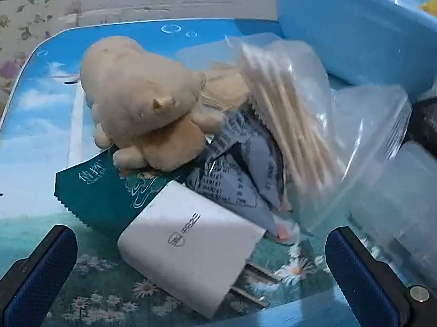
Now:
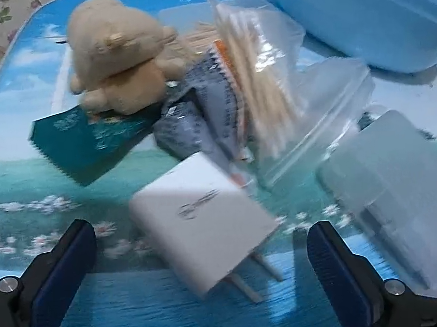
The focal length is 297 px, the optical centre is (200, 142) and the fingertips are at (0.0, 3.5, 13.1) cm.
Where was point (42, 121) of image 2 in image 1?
[64, 173]
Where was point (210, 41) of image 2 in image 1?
[231, 82]
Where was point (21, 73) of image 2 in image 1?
[29, 117]
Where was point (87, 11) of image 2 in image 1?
[105, 56]
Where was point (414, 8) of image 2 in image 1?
[415, 36]
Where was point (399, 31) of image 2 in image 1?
[404, 59]
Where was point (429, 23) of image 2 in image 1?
[430, 49]
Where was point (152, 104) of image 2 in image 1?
[192, 160]
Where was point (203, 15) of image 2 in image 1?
[218, 53]
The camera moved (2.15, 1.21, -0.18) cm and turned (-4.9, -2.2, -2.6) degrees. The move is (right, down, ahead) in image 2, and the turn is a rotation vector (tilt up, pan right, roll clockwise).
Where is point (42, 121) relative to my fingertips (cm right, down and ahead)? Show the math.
In image 1: (64, 173)
Lens distortion: too large to triangulate
Estimated depth ≈ 13.8 cm
Right of the camera ≈ -8.2 cm
Down from the camera ≈ -1.1 cm
From the fingertips = (right, down, depth) − fingertips = (-8.2, -1.1, 13.8) − (0.0, 3.5, 13.1) = (-8.2, -4.6, 0.7) cm
Is that point where the fingertips would close? no
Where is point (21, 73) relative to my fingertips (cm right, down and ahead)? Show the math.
In image 1: (29, 117)
Lens distortion: too large to triangulate
Estimated depth ≈ 18.2 cm
Right of the camera ≈ -12.9 cm
Down from the camera ≈ -5.0 cm
From the fingertips = (right, down, depth) − fingertips = (-12.9, -5.0, 18.2) − (0.0, 3.5, 13.1) = (-12.9, -8.5, 5.1) cm
Is that point where the fingertips would close? no
